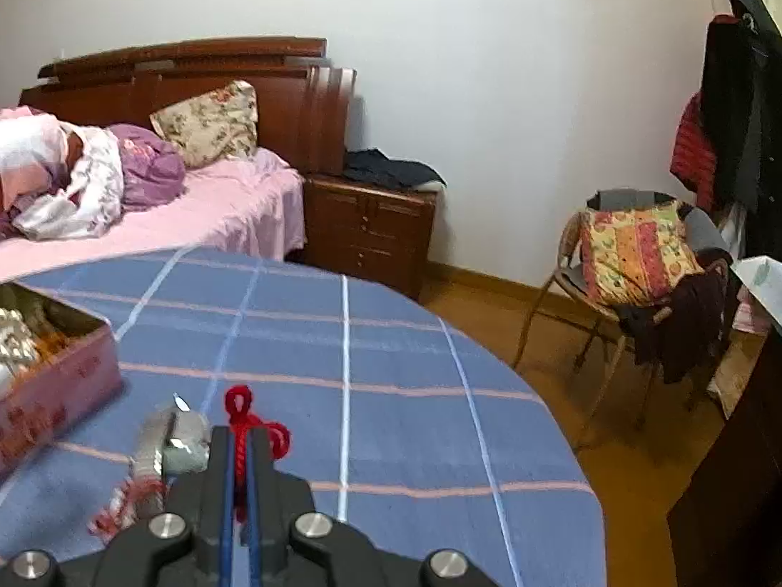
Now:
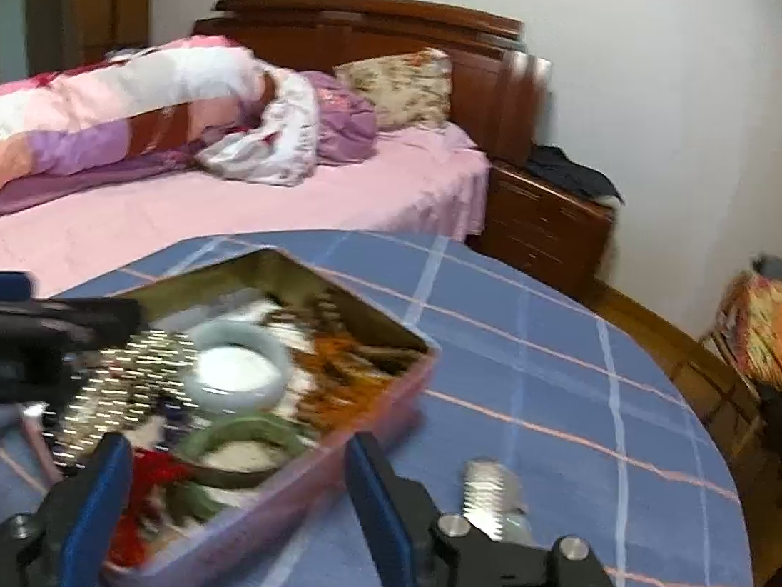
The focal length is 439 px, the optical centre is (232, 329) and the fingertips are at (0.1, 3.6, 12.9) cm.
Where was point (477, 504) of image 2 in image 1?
[146, 441]
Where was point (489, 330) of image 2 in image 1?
[210, 310]
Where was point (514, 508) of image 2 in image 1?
[199, 441]
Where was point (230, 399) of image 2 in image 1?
out of view
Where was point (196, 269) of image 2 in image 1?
out of view
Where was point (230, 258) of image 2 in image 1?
out of view
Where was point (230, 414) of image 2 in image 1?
out of view
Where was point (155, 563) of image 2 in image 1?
out of view
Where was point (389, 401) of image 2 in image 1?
[51, 366]
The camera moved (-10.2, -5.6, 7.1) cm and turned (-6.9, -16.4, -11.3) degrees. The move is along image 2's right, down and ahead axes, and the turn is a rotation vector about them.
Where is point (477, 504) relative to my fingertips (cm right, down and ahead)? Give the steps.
In image 1: (146, 441)
Lens distortion: too large to triangulate
Depth ≈ 17.3 cm
Right of the camera ≈ 11.6 cm
Down from the camera ≈ 8.3 cm
Offset = (right, down, depth) - fingertips = (11.6, 8.3, 17.3) - (0.1, 3.6, 12.9) = (11.5, 4.7, 4.4) cm
Is that point where the fingertips would close? no
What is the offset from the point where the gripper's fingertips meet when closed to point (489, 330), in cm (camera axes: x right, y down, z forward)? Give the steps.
In image 1: (210, 310)
Lens distortion: too large to triangulate
Depth ≈ 29.6 cm
Right of the camera ≈ 19.8 cm
Down from the camera ≈ 0.0 cm
Offset = (right, down, depth) - fingertips = (19.8, 0.0, 29.6) - (0.1, 3.6, 12.9) = (19.7, -3.6, 16.7) cm
Is that point where the fingertips would close? no
